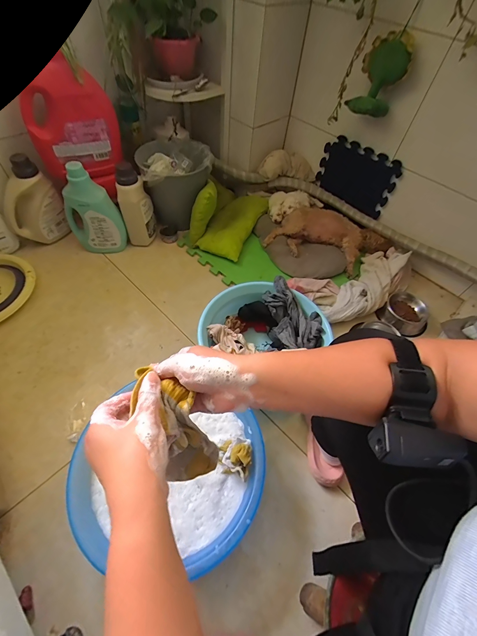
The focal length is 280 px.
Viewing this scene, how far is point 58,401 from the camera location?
2.319 ft

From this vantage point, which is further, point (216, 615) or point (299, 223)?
point (299, 223)

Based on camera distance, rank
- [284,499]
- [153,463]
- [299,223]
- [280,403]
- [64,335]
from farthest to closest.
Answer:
[299,223], [64,335], [284,499], [280,403], [153,463]

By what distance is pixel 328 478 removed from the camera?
2.056ft

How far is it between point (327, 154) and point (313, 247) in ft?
1.19

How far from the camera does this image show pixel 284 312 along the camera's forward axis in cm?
80.1

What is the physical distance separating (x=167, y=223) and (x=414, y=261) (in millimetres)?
968

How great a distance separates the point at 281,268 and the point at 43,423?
83.9 cm

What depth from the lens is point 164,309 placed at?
0.91m

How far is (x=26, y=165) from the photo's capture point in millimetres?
868

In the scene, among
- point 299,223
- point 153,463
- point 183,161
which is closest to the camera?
point 153,463

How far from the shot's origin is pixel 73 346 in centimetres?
80.2

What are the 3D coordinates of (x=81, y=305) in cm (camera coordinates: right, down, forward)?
(-50.0, -4.1, 89.0)

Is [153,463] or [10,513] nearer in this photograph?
[153,463]

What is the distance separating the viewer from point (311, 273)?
1048 mm

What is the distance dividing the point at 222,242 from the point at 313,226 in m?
0.36

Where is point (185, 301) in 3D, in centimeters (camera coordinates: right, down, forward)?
(-17.9, -5.4, 93.9)

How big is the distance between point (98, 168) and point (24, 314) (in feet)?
1.69

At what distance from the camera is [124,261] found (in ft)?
3.31

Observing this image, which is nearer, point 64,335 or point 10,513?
point 10,513

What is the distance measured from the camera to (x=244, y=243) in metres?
1.11

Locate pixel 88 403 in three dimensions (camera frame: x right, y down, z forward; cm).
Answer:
(-38.0, 21.6, 70.8)

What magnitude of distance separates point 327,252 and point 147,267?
673 mm
